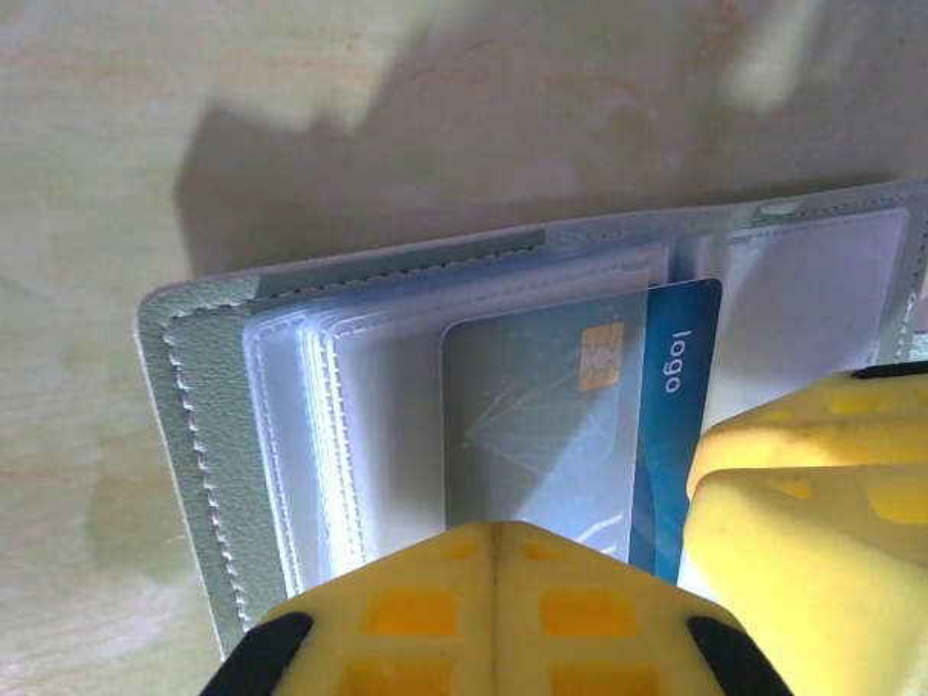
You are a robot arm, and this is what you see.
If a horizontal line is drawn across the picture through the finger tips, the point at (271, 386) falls above it.
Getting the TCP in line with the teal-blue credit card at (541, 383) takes 0.3 inches to the right and 0.8 inches up.
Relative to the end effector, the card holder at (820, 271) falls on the right.
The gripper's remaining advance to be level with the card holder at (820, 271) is 1.7 inches.
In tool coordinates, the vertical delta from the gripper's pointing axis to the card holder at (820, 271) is 0.9 inches up.
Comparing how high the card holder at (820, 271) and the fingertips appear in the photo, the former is higher.
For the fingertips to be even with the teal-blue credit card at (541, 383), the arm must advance 0.3 inches.
